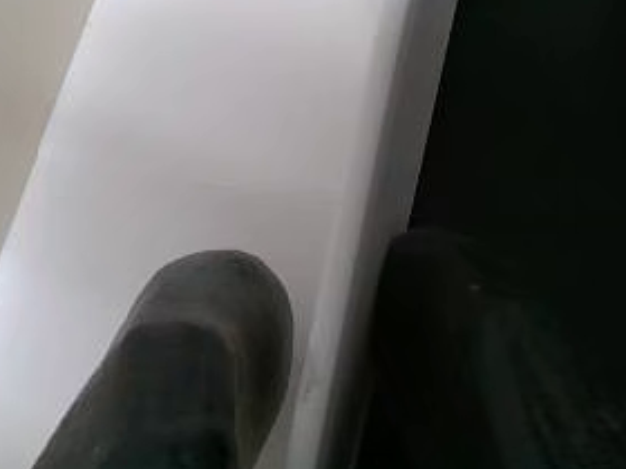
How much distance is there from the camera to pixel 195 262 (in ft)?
0.37

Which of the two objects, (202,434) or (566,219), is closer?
(202,434)

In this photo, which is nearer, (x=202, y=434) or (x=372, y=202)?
(x=202, y=434)

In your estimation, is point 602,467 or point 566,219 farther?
point 566,219

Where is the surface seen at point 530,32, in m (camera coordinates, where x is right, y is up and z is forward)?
(0.029, 0.027, 0.122)

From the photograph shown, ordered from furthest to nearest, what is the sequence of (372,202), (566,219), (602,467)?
(566,219) > (372,202) > (602,467)

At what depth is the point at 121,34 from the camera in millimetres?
144

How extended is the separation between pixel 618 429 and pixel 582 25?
0.07m

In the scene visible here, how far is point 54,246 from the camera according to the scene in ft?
0.39

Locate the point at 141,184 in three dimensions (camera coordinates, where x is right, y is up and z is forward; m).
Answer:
(-0.023, 0.007, 0.119)

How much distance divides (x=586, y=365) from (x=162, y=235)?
59mm

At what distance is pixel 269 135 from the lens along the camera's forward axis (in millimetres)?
118

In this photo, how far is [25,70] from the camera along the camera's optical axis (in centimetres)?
13.3

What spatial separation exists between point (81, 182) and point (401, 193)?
47mm

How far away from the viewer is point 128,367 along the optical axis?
0.07 metres

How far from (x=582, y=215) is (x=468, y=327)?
0.129ft

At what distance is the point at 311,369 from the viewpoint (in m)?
0.08

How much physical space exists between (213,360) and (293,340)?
0.120ft

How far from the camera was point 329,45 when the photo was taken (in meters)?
0.12

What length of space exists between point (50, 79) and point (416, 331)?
84 mm

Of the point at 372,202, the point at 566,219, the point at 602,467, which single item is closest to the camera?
the point at 602,467

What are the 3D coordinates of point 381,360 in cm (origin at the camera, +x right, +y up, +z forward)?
(0.7, -1.3, 9.4)

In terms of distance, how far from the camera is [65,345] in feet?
0.37
